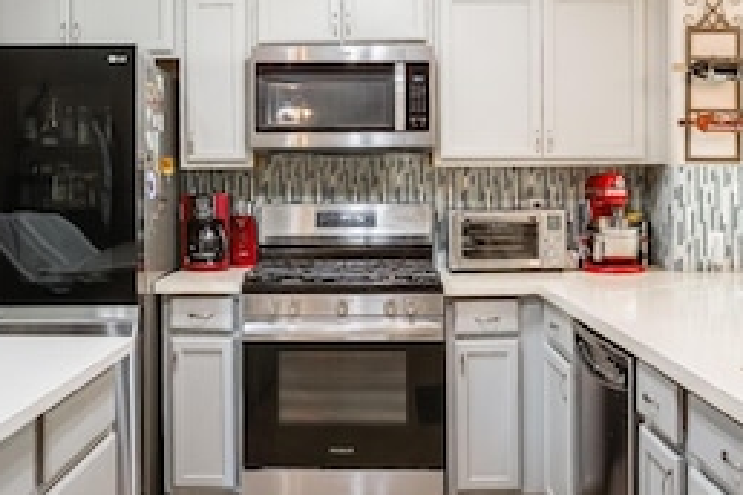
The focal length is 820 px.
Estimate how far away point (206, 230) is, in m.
3.467
